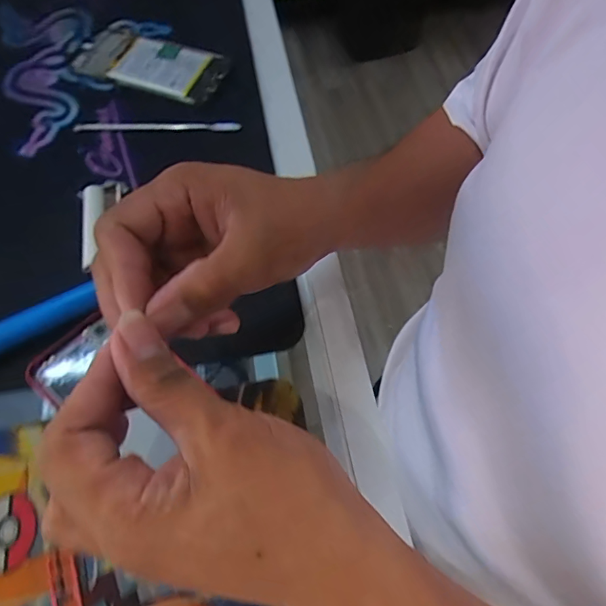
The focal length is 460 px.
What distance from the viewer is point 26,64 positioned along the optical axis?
0.437 metres

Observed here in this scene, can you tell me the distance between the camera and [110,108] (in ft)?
1.363

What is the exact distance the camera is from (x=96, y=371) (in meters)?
0.180

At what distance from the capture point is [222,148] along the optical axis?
1.420 feet

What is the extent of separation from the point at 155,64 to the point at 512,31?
31.9 cm

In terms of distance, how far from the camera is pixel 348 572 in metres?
0.163

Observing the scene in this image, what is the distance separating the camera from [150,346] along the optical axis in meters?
0.186

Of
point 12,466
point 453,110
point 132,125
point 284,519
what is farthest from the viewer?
point 132,125

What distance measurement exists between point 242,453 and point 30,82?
433 mm

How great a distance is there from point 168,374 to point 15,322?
18.9cm

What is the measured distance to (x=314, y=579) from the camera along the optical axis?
0.527 ft

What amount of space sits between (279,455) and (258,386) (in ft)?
0.474

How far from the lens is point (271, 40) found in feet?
1.653

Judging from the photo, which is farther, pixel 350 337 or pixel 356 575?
pixel 350 337

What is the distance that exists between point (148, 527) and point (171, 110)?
0.368 meters

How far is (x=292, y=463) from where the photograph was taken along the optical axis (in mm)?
169

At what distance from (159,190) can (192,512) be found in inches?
5.44

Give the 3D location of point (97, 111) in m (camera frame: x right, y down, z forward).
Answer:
(-0.190, -0.177, 0.427)

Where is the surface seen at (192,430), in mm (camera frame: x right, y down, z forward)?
(-40, 47, 170)

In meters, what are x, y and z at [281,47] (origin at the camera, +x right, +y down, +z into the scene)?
(-0.024, -0.285, 0.515)

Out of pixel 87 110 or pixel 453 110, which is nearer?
pixel 453 110

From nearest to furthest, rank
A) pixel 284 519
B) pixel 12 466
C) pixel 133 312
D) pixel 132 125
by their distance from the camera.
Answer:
pixel 284 519, pixel 133 312, pixel 12 466, pixel 132 125

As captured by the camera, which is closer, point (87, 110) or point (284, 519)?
point (284, 519)
